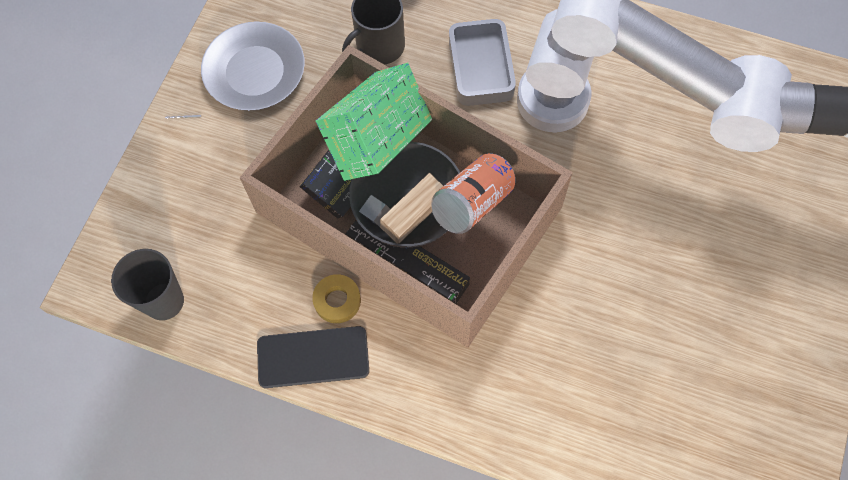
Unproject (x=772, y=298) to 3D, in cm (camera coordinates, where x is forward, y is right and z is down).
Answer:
(128.9, 50.0, 8.4)

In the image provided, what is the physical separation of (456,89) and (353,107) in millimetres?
298

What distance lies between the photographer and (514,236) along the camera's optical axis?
1329 mm

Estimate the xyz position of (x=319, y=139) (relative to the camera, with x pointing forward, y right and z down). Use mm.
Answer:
(1386, -161, -155)

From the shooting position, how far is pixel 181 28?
88.69 inches

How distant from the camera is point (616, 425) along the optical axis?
4.021 ft

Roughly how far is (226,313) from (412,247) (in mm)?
285

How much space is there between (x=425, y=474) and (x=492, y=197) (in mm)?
835

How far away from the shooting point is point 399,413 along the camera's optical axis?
1.237 metres

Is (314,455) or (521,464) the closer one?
(521,464)

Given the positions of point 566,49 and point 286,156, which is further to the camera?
point 286,156

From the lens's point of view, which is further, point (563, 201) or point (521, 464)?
point (563, 201)

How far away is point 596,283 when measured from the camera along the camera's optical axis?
1302mm

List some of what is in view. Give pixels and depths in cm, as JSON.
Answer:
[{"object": "tray", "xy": [481, 62], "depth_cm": 144.3}, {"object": "box", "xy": [416, 264], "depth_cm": 127.7}]

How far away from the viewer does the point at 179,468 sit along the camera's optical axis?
6.060 ft

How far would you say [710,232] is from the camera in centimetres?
132.9

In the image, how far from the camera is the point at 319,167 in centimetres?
131.4

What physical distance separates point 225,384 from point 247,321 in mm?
671
